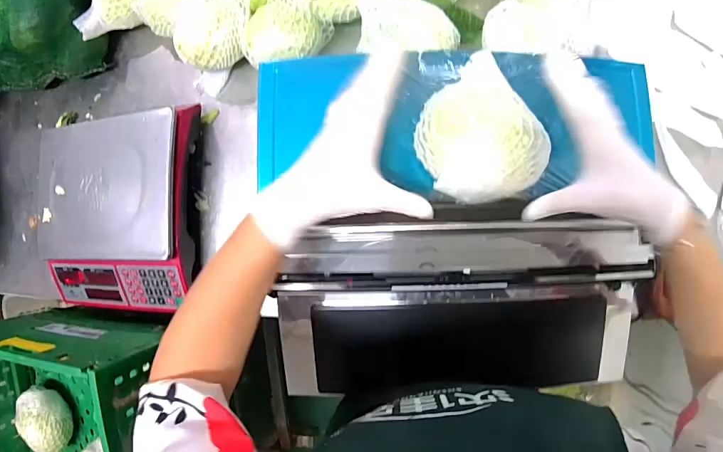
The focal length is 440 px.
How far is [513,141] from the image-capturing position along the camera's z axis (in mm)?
362

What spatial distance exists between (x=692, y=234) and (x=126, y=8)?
85.3cm

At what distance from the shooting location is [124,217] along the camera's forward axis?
57.6 centimetres

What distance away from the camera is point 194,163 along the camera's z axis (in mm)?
671

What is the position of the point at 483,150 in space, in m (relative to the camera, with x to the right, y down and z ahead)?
(0.104, -0.066, 0.365)

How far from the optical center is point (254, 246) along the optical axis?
13.74 inches

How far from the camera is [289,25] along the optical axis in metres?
0.557

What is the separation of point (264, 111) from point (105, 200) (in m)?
0.296

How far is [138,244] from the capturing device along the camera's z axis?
573 millimetres

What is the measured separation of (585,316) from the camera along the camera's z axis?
1.709 feet

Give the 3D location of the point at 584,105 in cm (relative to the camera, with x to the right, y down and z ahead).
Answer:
(19.8, -11.1, 34.8)

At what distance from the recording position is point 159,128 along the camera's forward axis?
1.882ft

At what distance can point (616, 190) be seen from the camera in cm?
32.2

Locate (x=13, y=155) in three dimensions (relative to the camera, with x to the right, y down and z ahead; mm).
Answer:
(-760, -164, 722)
